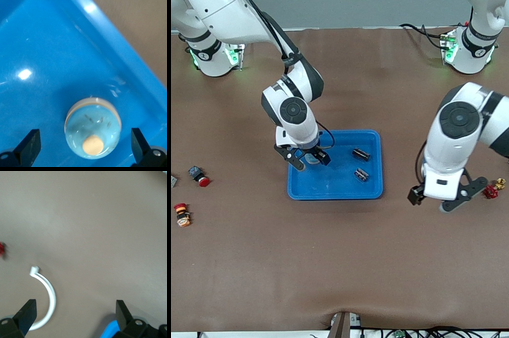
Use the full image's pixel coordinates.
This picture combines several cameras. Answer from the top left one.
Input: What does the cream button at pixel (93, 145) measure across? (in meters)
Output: approx. 0.020 meters
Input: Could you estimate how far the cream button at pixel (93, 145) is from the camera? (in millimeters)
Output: approx. 152 millimeters
